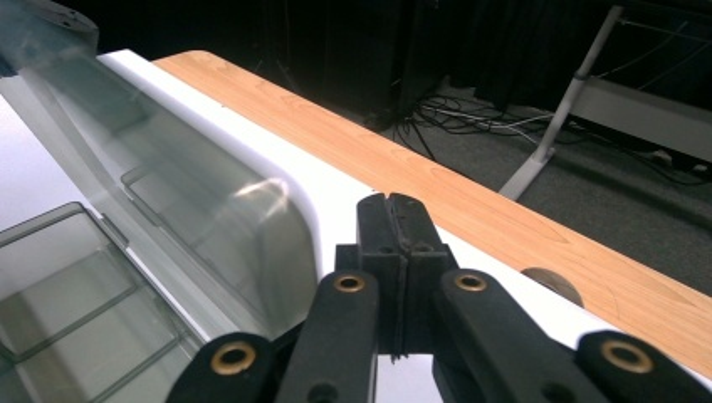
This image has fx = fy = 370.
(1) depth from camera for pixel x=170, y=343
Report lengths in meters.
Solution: 0.200
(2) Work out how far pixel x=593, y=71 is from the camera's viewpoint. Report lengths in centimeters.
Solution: 138.8
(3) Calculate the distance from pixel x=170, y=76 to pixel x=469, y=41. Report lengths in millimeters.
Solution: 1711
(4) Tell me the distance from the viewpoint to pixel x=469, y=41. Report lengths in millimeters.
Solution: 1806
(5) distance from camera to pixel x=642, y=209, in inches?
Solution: 54.3
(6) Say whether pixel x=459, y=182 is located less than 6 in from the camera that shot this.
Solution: no
